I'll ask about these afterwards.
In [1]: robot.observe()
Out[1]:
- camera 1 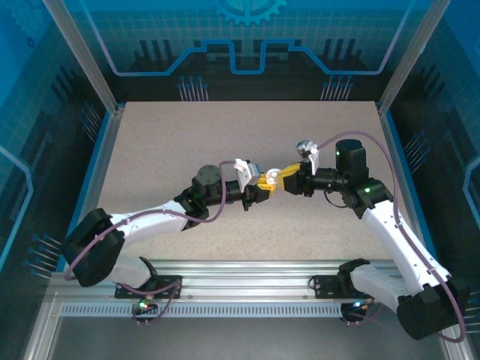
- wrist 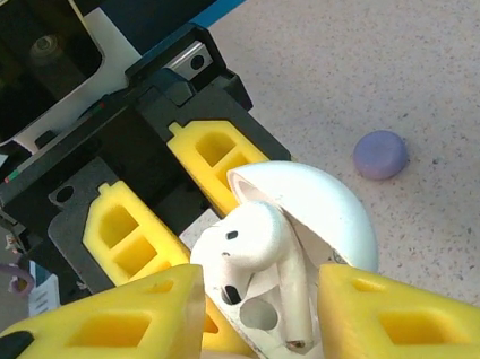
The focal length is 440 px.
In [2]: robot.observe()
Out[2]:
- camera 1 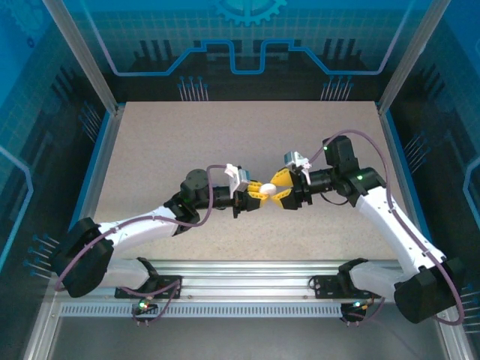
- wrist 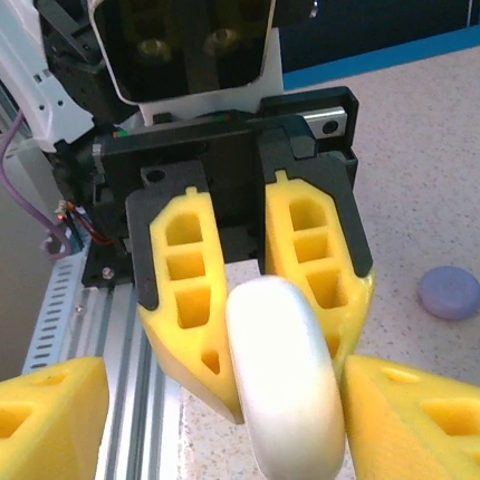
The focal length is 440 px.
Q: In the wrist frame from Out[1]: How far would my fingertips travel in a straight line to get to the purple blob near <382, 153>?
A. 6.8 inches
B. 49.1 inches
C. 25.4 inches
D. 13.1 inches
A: D. 13.1 inches
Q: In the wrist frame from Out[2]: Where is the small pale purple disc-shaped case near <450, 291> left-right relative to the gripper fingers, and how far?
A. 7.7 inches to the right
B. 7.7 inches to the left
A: A. 7.7 inches to the right
